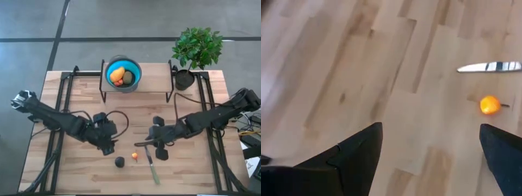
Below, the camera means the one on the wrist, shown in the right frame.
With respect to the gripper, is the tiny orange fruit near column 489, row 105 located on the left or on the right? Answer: Right
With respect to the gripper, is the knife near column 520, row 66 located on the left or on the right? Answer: Right
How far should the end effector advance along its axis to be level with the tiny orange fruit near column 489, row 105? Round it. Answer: 16 cm
